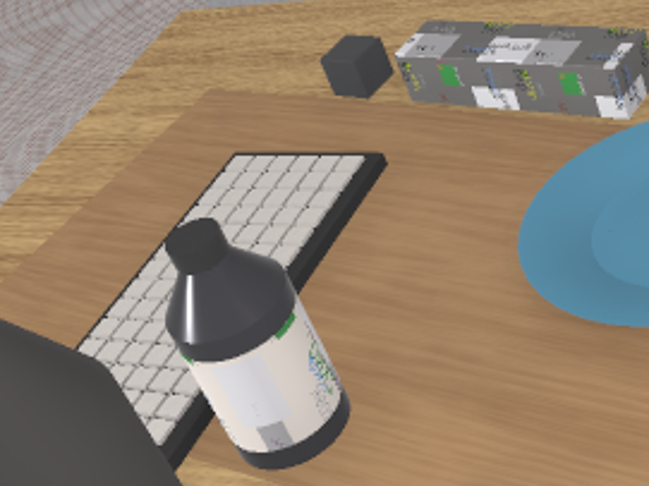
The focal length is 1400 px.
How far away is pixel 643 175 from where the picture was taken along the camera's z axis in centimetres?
85.6

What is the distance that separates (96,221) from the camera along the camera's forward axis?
1068 millimetres

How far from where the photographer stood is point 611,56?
35.82 inches

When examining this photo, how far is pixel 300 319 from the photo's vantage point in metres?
0.75

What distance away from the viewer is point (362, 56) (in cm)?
105.6

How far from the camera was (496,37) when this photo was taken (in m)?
0.98

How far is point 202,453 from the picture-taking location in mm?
816

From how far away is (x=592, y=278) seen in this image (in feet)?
2.60

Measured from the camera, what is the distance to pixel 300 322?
0.75 meters
